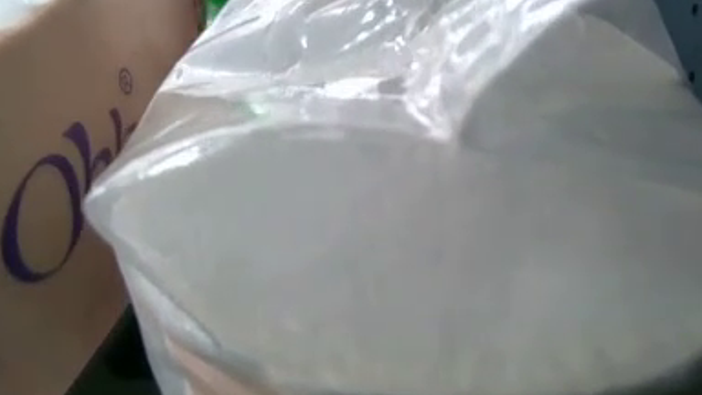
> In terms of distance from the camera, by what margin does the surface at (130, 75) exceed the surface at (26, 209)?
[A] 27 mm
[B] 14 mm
A
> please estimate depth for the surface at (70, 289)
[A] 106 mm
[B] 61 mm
A
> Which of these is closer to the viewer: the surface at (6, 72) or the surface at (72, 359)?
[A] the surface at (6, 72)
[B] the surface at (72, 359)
A
